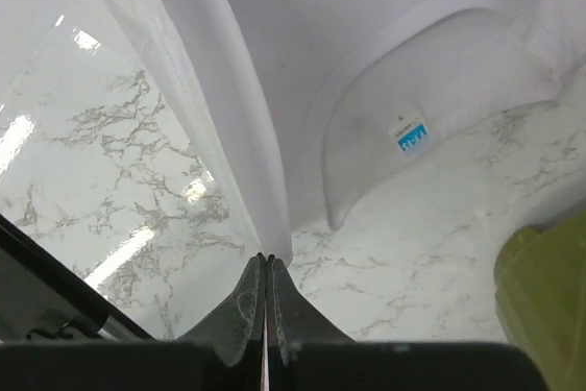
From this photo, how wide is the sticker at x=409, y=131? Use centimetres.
2.3 centimetres
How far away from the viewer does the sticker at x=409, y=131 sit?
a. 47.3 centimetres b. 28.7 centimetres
b.
